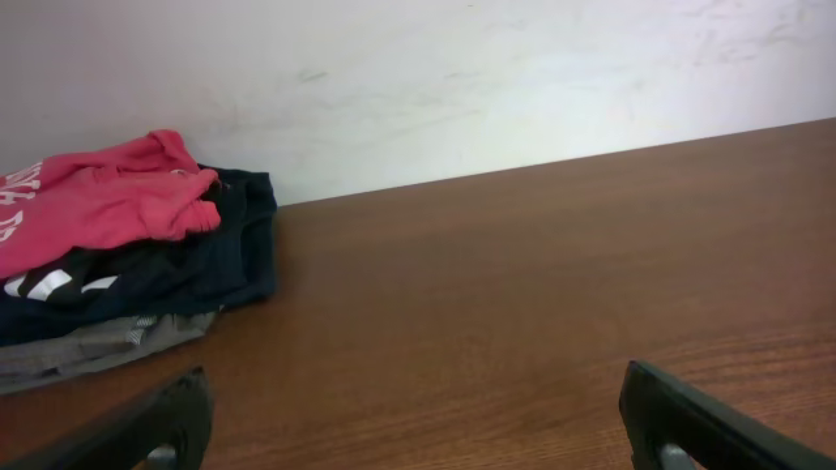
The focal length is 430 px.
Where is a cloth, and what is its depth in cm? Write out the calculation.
Position in the image: (99, 346)
Edge pixels: (100, 324), (111, 367)
Span in pixels = √((111 − 100)² + (367 − 324)²) = 44 px
Actual span ≈ 3.9 cm
Depth = focal length × actual span ÷ span in pixels = 430 × 3.9 ÷ 44 = 38.1 cm
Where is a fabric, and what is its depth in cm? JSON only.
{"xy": [204, 273], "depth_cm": 37.4}
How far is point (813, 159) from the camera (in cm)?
55.3
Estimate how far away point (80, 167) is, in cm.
47.2
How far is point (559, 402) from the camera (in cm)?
28.4
